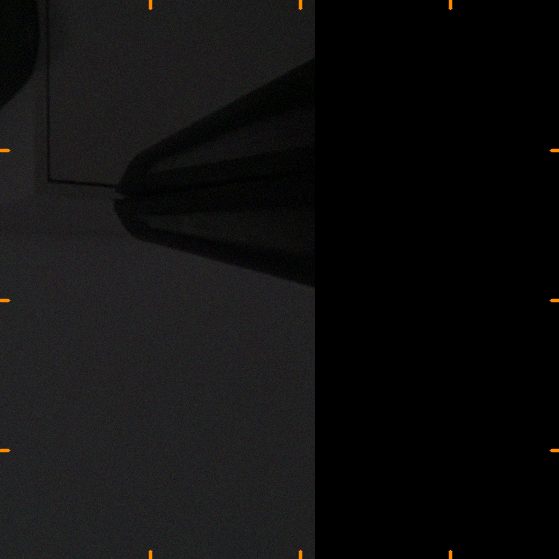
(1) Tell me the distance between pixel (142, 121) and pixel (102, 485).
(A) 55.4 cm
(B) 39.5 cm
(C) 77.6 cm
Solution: B
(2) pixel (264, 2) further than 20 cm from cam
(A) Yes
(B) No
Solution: A
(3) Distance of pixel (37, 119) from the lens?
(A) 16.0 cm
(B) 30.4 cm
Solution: B
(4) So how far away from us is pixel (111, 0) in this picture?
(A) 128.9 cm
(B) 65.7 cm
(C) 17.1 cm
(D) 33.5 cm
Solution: D
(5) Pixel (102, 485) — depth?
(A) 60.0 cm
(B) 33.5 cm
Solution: A
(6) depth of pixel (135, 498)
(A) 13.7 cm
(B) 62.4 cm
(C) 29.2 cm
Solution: B
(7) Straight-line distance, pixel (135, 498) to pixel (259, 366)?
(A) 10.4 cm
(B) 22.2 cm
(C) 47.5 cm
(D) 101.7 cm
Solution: B
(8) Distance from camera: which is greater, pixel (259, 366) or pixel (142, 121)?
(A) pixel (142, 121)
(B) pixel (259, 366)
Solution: B
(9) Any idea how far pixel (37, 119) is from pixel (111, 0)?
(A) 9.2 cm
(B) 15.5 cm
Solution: A
